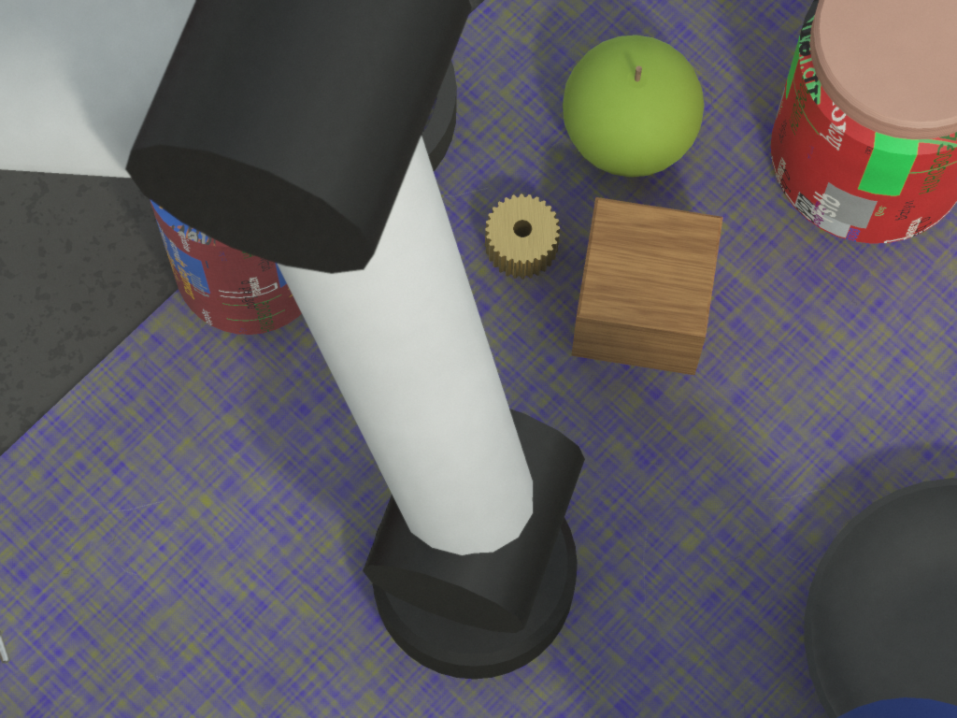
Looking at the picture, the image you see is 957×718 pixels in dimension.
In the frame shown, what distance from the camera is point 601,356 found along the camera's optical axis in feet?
3.468

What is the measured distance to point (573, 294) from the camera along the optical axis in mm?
1073

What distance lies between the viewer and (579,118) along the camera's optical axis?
105.3cm

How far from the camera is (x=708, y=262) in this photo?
1021 mm

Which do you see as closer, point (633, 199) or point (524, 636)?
point (524, 636)

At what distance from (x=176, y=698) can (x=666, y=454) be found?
0.746 ft

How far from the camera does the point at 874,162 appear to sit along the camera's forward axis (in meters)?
0.994

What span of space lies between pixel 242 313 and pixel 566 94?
0.547ft

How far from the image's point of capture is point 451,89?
1.076 metres

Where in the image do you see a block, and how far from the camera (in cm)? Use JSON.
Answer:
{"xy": [647, 286], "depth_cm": 101.7}

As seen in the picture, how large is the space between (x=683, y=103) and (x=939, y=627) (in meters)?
0.242

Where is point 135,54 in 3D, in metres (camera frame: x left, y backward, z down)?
(0.082, -0.599, -0.073)

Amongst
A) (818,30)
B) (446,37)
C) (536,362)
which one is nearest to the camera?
(446,37)

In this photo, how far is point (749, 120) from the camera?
3.604 ft

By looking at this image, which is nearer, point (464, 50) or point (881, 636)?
point (881, 636)

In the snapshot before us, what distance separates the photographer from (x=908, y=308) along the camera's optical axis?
1.071 meters

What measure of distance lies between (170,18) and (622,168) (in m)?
0.480

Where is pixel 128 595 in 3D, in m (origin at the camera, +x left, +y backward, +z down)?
(0.144, -1.030, 0.098)
